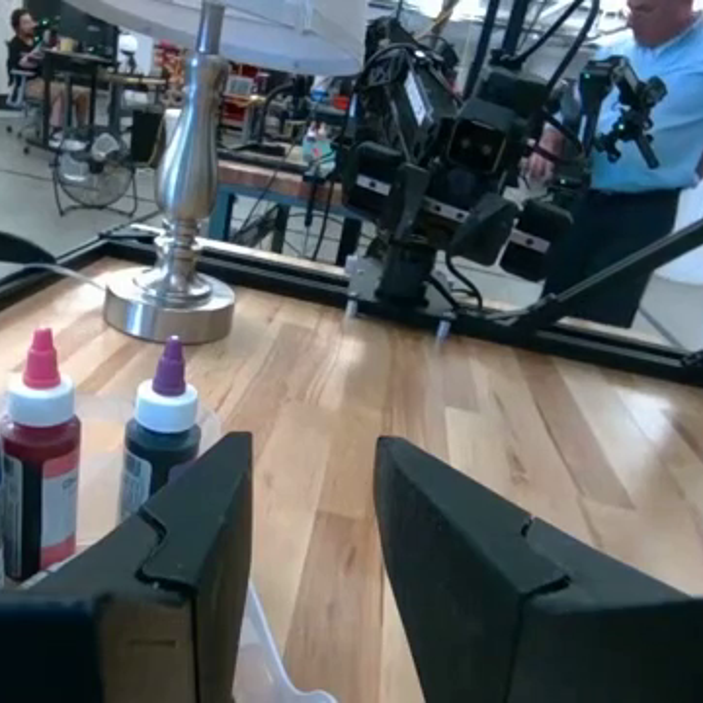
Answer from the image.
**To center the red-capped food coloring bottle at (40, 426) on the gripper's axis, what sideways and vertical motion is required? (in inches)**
4.1 left, 2.4 down

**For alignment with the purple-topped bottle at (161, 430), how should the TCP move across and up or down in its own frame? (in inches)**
2.2 left, 2.7 down

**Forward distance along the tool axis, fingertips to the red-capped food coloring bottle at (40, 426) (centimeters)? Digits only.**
14.0

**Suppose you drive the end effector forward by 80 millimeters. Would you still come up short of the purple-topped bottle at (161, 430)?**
Yes

